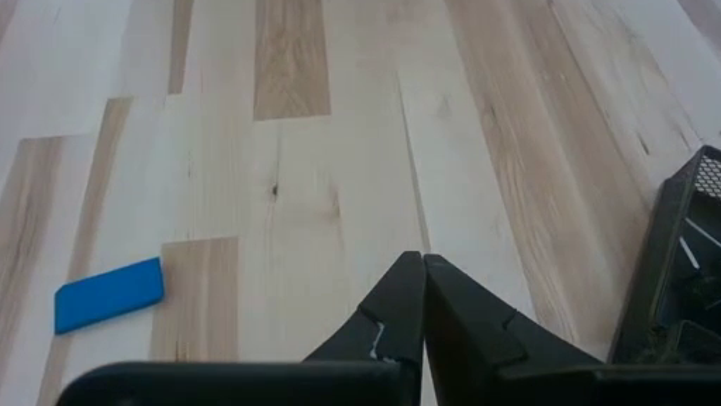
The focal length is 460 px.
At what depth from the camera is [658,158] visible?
25.6 cm

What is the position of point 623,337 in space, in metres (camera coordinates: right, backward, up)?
(0.118, -0.200, -0.060)

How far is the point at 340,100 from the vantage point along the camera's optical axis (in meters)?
0.278

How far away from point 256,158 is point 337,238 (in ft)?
0.222

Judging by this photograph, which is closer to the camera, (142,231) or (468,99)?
(142,231)

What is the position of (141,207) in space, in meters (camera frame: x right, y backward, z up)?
(-0.115, -0.243, -0.002)

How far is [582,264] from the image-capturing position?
22.5 centimetres

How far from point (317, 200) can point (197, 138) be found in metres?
0.082

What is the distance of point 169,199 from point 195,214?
0.059 ft

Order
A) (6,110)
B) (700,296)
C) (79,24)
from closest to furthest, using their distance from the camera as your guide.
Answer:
(700,296) < (6,110) < (79,24)

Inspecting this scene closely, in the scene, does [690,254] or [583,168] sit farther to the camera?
[583,168]

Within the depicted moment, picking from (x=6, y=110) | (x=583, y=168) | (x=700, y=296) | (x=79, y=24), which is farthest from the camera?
(x=79, y=24)

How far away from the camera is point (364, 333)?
0.218ft

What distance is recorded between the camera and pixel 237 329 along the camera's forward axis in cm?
21.2

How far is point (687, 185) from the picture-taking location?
21.2 cm

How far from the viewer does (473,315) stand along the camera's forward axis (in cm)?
7.2

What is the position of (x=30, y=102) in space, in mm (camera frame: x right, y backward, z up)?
(-198, -279, 61)

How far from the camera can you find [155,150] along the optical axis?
261mm

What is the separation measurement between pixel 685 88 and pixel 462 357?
0.993 ft

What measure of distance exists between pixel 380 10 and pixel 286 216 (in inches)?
6.74

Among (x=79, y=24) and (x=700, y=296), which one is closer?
(x=700, y=296)

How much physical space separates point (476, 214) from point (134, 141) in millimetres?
197

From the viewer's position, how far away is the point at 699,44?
0.990ft
